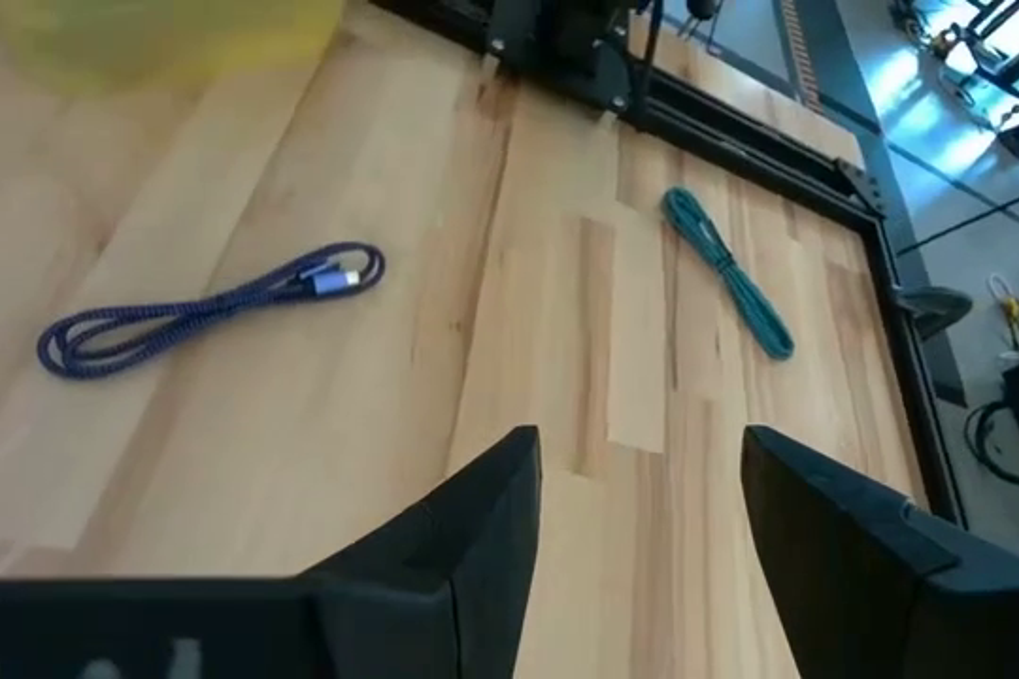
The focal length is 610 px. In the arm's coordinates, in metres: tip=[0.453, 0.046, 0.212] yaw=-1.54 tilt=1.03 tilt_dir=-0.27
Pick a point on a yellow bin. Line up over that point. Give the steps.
Yellow bin: pixel (95, 46)
Where the gripper would land: (396, 630)
Error right in the image ≈ -0.207 m
Error up in the image ≈ 0.252 m
Image right, in the arm's axes = (cos(yaw), sin(yaw)) = (cos(-1.54), sin(-1.54)) = (0.031, -1.000)
Image up, in the arm's axes = (-sin(yaw), cos(yaw)) = (1.000, 0.031)
Move = error right × image right + error up × image up = -0.207 × (0.031, -1.000) + 0.252 × (1.000, 0.031) = (0.246, 0.215) m
New position = tip + move = (0.453, 0.046) + (0.246, 0.215) = (0.699, 0.261) m
Length of the move = √(0.246² + 0.215²) = 0.327 m
Lined up to begin with (within 0.02 m)? 0.327 ≥ 0.02, so no
